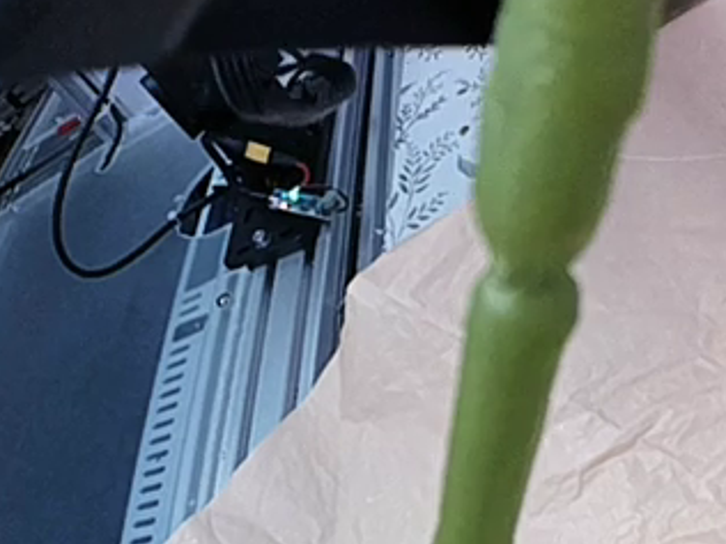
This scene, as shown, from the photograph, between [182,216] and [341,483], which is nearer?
[341,483]

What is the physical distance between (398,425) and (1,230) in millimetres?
677

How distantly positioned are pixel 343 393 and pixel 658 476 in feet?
0.509

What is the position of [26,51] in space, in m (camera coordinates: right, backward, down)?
(-0.030, -0.065, -0.020)

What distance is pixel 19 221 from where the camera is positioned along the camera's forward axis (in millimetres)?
834

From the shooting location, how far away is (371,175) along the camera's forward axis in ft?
1.674

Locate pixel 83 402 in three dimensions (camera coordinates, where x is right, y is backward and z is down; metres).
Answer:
(-0.198, -0.526, 0.089)

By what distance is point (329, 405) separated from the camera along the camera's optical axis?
372mm

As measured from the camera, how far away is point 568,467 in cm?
29.5

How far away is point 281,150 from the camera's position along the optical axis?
527mm

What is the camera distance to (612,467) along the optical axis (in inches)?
11.22

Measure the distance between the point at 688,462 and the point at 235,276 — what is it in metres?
0.328

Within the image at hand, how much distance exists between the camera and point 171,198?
0.642 meters

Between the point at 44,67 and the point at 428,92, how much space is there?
1.605ft

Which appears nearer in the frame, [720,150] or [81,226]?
[720,150]

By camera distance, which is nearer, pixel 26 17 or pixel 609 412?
pixel 26 17

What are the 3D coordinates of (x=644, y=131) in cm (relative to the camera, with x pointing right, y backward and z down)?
(13.2, -35.3, -6.9)

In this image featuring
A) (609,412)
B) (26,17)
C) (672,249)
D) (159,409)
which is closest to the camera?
(26,17)

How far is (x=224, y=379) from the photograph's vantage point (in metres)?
0.456

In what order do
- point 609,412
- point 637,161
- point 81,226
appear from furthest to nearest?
point 81,226, point 637,161, point 609,412

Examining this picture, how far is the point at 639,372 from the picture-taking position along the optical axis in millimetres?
295

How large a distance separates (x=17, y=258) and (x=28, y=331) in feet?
0.510

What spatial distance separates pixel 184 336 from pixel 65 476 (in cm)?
12.5
